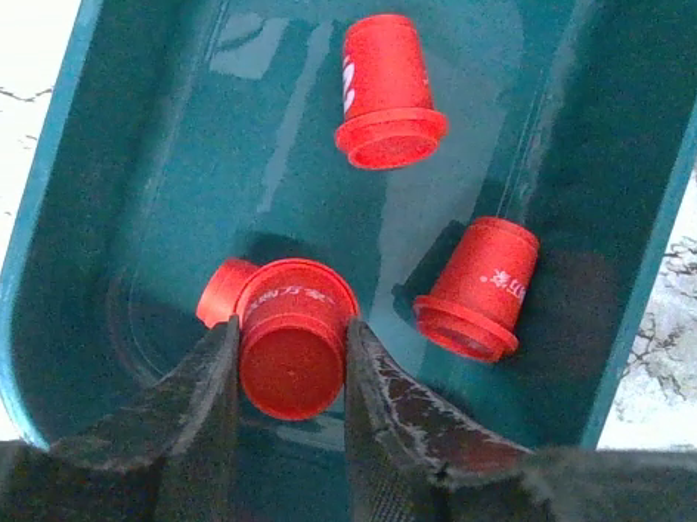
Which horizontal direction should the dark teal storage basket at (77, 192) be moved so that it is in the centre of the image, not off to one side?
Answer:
right
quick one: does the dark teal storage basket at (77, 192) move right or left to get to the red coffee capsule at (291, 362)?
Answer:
right
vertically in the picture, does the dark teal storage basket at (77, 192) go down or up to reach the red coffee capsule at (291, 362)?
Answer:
down
